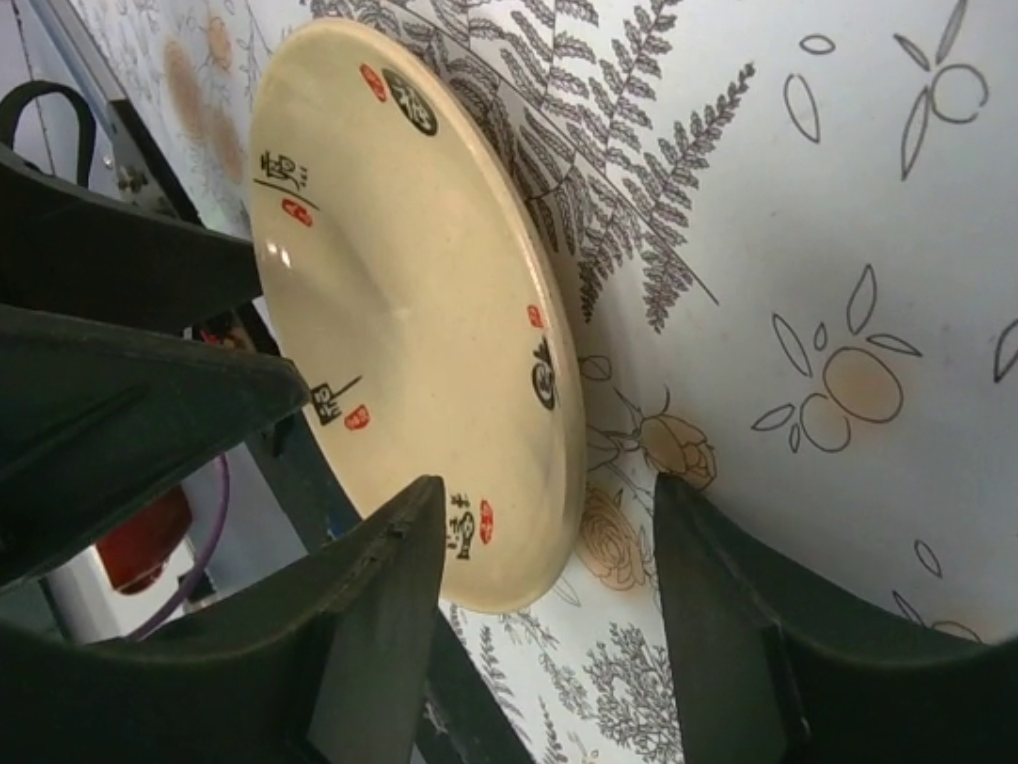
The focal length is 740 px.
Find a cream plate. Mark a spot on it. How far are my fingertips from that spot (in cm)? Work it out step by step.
Where the fingertips would meet: at (548, 491), depth ~ 14.9 cm
Cream plate: at (414, 303), depth ~ 20.4 cm
Forward = object depth - fingertip depth = 20.4 - 14.9 = 5.5 cm
Right of the fingertips ~ -3.7 cm
Down from the fingertips ~ -4.4 cm
Total distance = sqrt(forward**2 + right**2 + down**2) = sqrt(5.5**2 + (-3.7)**2 + (-4.4)**2) = 8.0 cm
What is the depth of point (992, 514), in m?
0.102
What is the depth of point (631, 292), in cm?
14.1
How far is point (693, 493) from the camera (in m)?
0.131
